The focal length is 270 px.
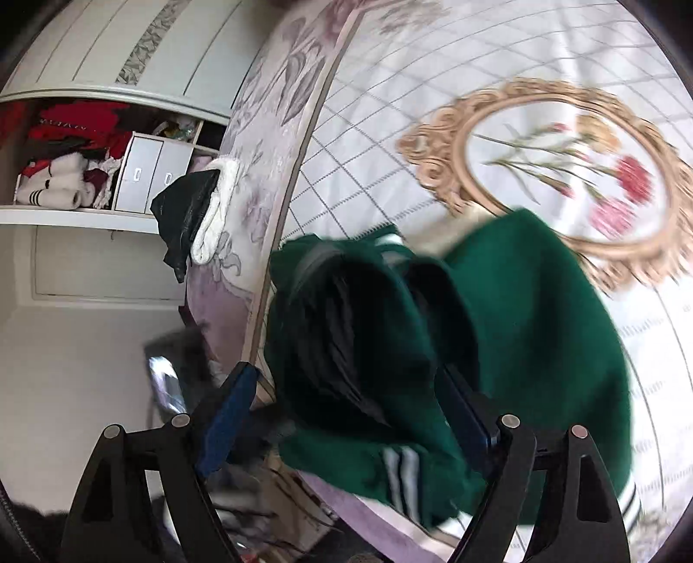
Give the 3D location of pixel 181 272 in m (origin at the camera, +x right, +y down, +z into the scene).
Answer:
(-0.512, -0.061, 0.718)

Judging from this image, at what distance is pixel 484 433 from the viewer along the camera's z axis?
68 mm

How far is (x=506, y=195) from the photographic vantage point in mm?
198

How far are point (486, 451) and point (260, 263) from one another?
18.91 inches

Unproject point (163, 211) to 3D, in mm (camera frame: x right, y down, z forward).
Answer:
(-652, -287, 756)

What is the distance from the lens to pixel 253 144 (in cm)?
57.5

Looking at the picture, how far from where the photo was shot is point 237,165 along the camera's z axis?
636 mm

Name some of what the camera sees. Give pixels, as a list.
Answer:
- striped cuff (403, 477)
- white quilted cover (433, 87)
- gold oval flower motif (563, 173)
- open wardrobe shelf (87, 169)
- jacket (520, 329)

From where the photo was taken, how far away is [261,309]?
0.459m

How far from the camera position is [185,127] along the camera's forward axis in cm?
123.6

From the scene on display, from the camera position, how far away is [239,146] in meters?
0.646

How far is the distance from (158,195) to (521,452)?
1.127 m

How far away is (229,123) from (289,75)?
15.39 inches

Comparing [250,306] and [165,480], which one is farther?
[250,306]

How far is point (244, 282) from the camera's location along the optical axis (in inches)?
21.02

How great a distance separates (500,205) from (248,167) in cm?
57.8
